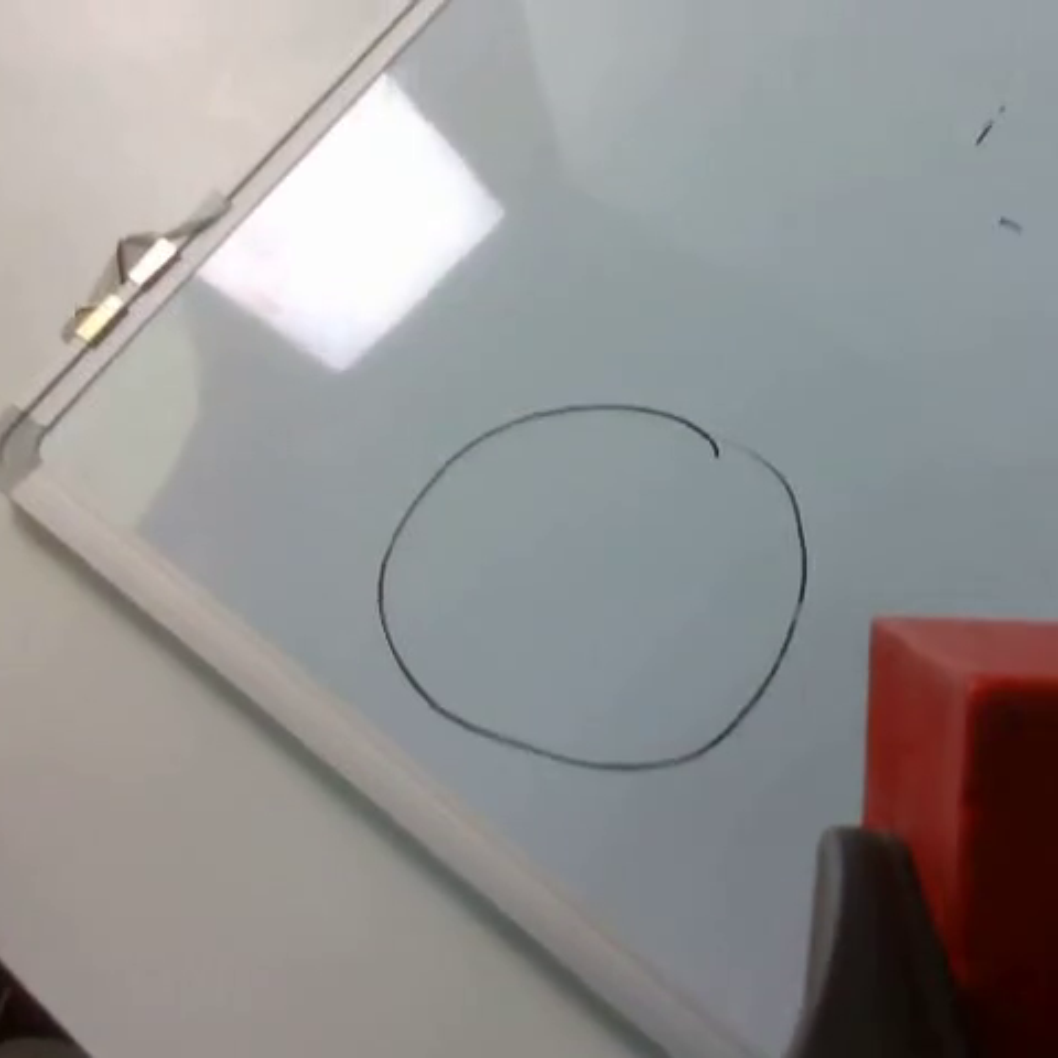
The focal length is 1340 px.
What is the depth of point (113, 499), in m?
0.456
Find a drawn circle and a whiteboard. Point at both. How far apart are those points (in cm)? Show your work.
Drawn circle: pixel (602, 552), depth ≈ 42.3 cm
Whiteboard: pixel (646, 347), depth ≈ 44.7 cm
Difference in the image plane ≈ 7.0 cm
Depth difference = 44.7 - 42.3 = 2.4 cm
Distance = √(difference in the image plane² + depth difference²) = √(7.0² + 2.4²) = 7.4 cm
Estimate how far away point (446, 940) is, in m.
0.394
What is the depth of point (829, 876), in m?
0.106
